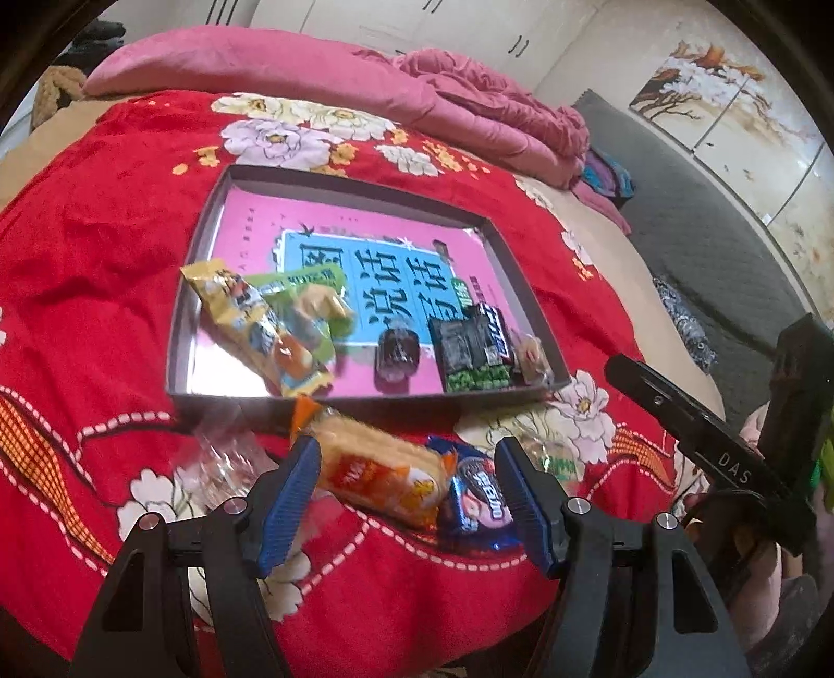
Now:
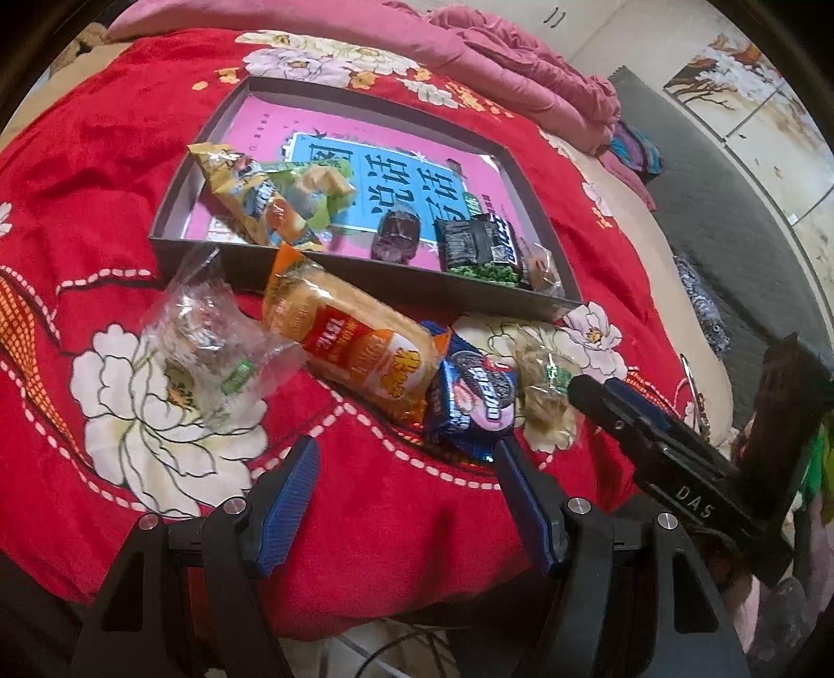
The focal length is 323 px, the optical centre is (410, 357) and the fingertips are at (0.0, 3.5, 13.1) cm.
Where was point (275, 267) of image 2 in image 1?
[295, 418]
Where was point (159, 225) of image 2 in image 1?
[171, 371]
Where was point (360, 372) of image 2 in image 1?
[382, 497]
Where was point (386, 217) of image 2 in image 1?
[385, 335]
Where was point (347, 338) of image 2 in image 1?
[370, 476]
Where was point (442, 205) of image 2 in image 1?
[434, 299]
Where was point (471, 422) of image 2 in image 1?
[480, 525]
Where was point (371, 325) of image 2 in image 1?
[390, 465]
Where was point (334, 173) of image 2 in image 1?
[332, 296]
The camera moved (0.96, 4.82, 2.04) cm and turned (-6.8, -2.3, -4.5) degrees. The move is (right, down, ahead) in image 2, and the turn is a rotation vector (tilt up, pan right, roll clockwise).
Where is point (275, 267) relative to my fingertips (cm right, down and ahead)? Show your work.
In image 1: (295, 418)
Lens distortion: too large to triangulate
Depth ≈ 13.0 cm
Right of the camera ≈ -6.0 cm
Down from the camera ≈ -4.0 cm
From the fingertips = (right, down, depth) - fingertips = (-6.0, -4.0, 13.0) - (0.0, 3.5, 13.1) = (-6.0, -7.5, -0.1) cm
Between the fingers? no
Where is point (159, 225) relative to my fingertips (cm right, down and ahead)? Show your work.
In image 1: (171, 371)
Lens distortion: too large to triangulate
Depth ≈ 11.4 cm
Right of the camera ≈ -12.5 cm
Down from the camera ≈ -6.6 cm
From the fingertips = (right, down, depth) - fingertips = (-12.5, -6.6, 11.4) - (0.0, 3.5, 13.1) = (-12.5, -10.1, -1.7) cm
Between the fingers? no
